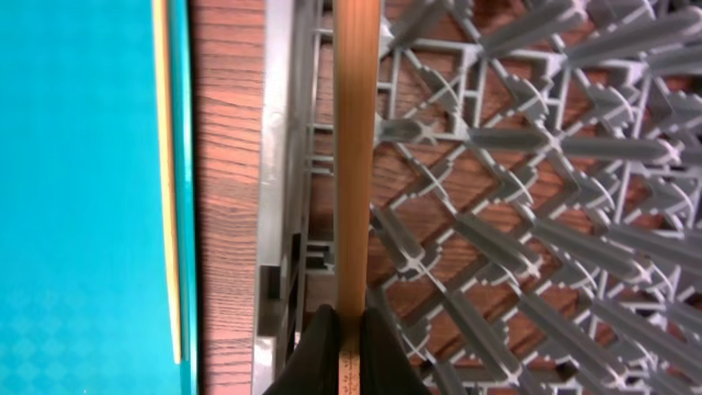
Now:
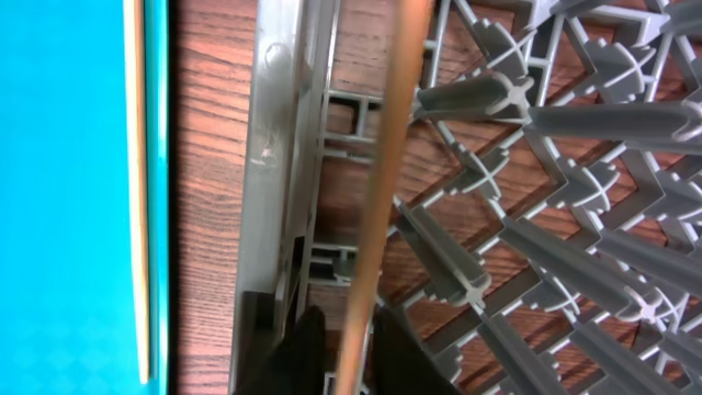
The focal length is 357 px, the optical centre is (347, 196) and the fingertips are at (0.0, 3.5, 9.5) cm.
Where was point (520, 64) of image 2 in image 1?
[453, 98]
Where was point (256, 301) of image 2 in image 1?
[268, 274]
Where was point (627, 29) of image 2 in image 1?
[539, 64]
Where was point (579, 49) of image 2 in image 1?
[503, 82]
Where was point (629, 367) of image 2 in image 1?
[562, 328]
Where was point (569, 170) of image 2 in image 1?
[502, 174]
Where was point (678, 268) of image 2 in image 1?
[584, 245]
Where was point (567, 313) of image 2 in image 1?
[513, 287]
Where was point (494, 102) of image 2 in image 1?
[414, 135]
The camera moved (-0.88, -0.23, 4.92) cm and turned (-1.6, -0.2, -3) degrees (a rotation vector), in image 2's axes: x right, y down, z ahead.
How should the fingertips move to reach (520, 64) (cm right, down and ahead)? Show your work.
Match in image 1: (453, 98)
Lens distortion: small
Without the rotation = (453, 98) rotated by (1.6, 0.2, 3) degrees = (460, 93)
Parallax in x = 460 − 520 = -60 px
Pixels from centre = 460 − 347 = 113 px
Depth = (focal length × move right − pixels from centre × move ahead) / parallax = (357 × (-0.88) − 113 × 4.92) / (-60) = (-314.16 − 555.96) / (-60) = -870.12 / (-60) = 14.5 cm
Right of the camera = (x − centre x) × depth / focal length = (520 − 347) × 14.5 / 357 = 7.0 cm
Down from the camera = (y − centre y) × depth / focal length = (64 − 196) × 14.5 / 357 = -5.4 cm
Offset = (right, down, depth) − fingertips = (7.0, -5.4, 14.5) − (0.0, 3.5, 9.5) = (7.0, -8.9, 5.0) cm
Would the fingertips close on that exact spot? no
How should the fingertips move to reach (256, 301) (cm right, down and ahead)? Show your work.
Match in image 1: (268, 274)
Lens distortion: small
Without the rotation = (268, 274) rotated by (1.6, 0.2, 3) degrees = (266, 259)
Parallax in y = 259 − 301 = -42 px
Pixels from centre = 259 − 196 = 63 px
Depth = (focal length × move down − pixels from centre × move ahead) / parallax = (357 × (-0.23) − 63 × 4.92) / (-42) = (-82.11 − 309.96) / (-42) = -392.07 / (-42) = 9.3 cm
Right of the camera = (x − centre x) × depth / focal length = (256 − 347) × 9.3 / 357 = -2.4 cm
Down from the camera = (y − centre y) × depth / focal length = (301 − 196) × 9.3 / 357 = 2.7 cm
Offset = (right, down, depth) − fingertips = (-2.4, 2.7, 9.3) − (0.0, 3.5, 9.5) = (-2.4, -0.8, -0.2) cm
Would the fingertips close on that exact spot? maybe
